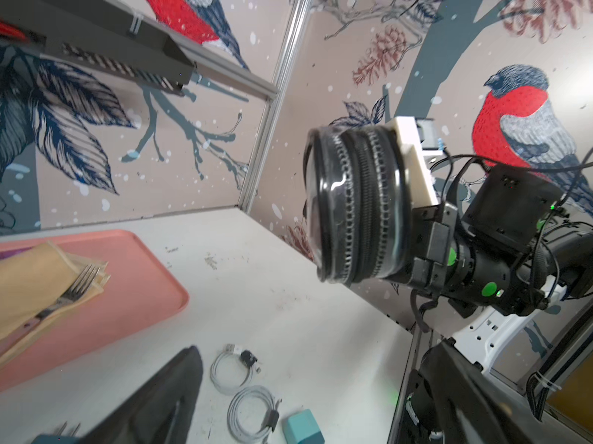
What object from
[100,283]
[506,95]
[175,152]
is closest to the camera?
[100,283]

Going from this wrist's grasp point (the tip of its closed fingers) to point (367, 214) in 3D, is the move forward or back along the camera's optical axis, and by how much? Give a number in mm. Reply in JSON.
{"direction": "forward", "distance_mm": 64}

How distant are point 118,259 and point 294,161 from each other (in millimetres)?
568

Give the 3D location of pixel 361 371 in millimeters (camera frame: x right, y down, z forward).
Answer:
(133, 280, 497)

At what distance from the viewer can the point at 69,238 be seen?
20.83 inches

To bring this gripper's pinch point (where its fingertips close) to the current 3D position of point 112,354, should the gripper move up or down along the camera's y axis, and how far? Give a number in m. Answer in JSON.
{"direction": "down", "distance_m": 0.127}

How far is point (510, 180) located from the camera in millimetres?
208

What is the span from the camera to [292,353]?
18.94 inches

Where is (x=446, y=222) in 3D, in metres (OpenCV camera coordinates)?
(0.110, 0.001, 0.175)

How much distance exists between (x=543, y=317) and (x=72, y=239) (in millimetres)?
1064

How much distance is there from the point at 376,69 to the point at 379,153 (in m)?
0.663

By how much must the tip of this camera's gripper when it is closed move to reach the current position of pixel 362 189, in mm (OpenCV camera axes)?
(35, -69, 62)

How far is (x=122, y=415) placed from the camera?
66mm

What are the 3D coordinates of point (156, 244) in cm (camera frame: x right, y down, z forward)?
(-32.8, 4.8, 62.0)

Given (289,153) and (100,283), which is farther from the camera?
(289,153)

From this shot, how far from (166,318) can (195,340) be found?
66mm

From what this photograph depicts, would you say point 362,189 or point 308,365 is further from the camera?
point 308,365

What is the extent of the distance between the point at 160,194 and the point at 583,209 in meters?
1.045

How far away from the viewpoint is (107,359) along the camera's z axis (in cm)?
37.0

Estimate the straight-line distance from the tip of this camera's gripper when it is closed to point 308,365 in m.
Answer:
0.425

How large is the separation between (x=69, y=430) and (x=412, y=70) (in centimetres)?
88.2

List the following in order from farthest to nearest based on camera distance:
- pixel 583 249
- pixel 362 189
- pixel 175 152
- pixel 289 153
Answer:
1. pixel 289 153
2. pixel 175 152
3. pixel 583 249
4. pixel 362 189

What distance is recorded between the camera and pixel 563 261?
29.8 cm

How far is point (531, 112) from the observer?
518mm

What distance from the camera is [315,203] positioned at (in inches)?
6.44

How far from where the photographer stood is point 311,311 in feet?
1.972

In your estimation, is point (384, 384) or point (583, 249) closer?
point (583, 249)
